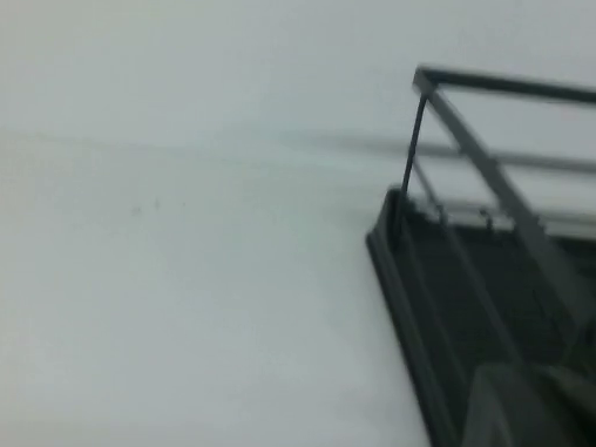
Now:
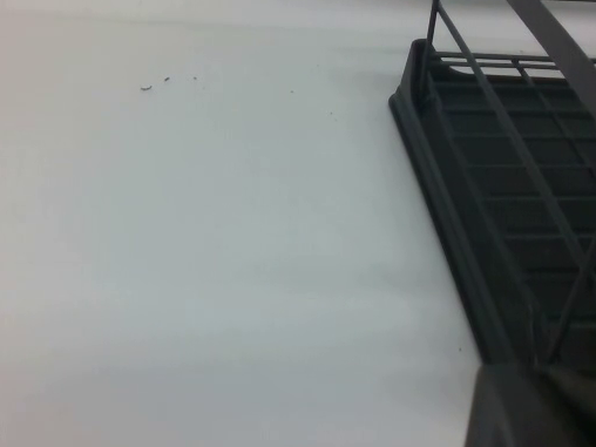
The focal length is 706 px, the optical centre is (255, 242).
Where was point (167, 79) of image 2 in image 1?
[160, 202]
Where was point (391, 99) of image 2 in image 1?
[368, 236]
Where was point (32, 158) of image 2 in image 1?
[26, 268]
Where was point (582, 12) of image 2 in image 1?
[544, 172]
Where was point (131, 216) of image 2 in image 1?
[117, 331]
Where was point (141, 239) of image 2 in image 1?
[125, 354]
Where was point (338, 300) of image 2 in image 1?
[311, 428]
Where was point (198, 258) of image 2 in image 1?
[179, 376]
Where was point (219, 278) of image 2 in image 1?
[198, 398]
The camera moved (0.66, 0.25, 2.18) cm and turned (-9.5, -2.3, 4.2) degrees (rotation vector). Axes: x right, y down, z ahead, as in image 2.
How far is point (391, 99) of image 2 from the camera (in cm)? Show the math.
Same point in image 1: (368, 236)
Lens distortion: small
Without the rotation = (368, 236) rotated by (9.5, 2.3, -4.2) degrees = (394, 108)
Shift in y = 108 − 99 = 9 px, too small to triangulate
Depth ≈ 48.3 cm
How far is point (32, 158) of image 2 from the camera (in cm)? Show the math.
Same point in image 1: (26, 268)
Lens distortion: small
Without the rotation = (26, 268) rotated by (9.5, 2.3, -4.2) degrees = (54, 167)
Shift in x = 54 − 32 = 22 px
Pixels from centre = 54 − 255 = -201 px
Depth = (focal length × move right − pixels from centre × move ahead) ÷ shift = (706 × 0.66 − (-201) × 2.18) ÷ 22 = (465.96 − (-438.18)) ÷ 22 = 904.14 ÷ 22 = 41.1 cm
